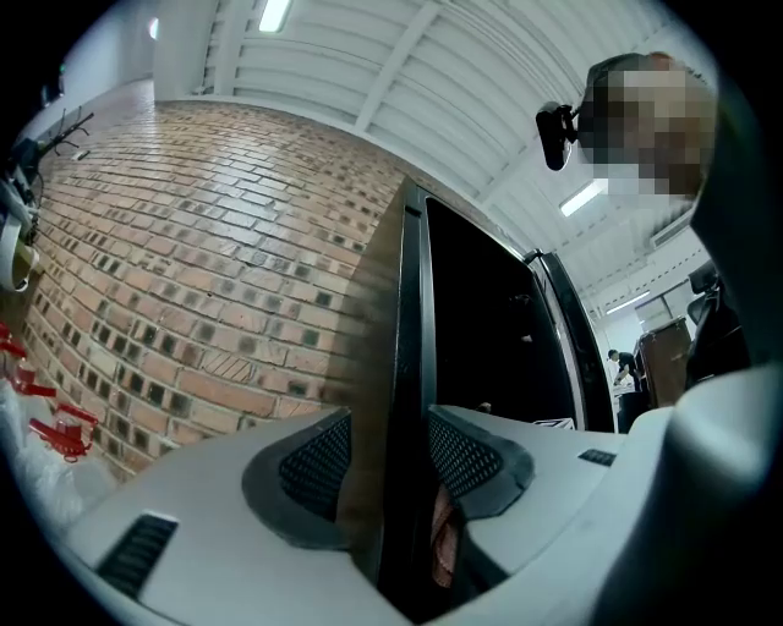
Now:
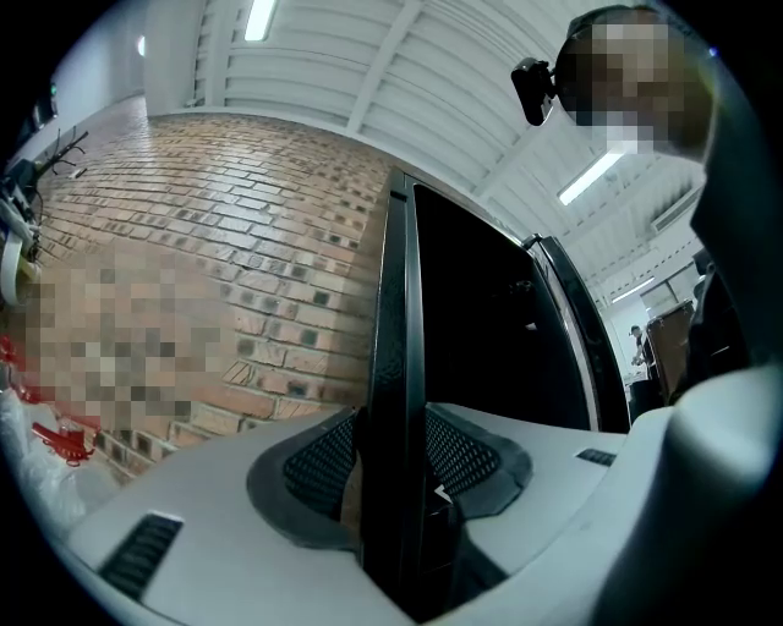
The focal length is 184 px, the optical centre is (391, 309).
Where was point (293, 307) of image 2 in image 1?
[295, 306]
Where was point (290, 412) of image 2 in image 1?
[290, 411]
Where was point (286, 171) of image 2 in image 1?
[293, 167]
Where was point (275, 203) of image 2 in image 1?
[281, 200]
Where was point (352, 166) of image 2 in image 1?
[359, 166]
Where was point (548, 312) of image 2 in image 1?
[544, 324]
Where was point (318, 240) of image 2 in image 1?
[322, 240]
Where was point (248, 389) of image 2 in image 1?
[249, 387]
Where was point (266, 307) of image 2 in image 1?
[268, 305]
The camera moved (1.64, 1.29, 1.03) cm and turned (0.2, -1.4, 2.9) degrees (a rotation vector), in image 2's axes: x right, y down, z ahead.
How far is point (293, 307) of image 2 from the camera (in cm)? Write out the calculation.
Match in image 1: (295, 306)
Lens distortion: small
Corrected for the turn = (295, 306) rotated by (-0.2, 1.4, -2.9) degrees = (301, 311)
Disparity in x = 301 - 293 = 8 px, too small to triangulate
Estimated depth: about 44.0 cm
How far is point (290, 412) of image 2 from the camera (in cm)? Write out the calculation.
Match in image 1: (290, 411)
Lens distortion: too large to triangulate
Estimated depth: about 34.0 cm
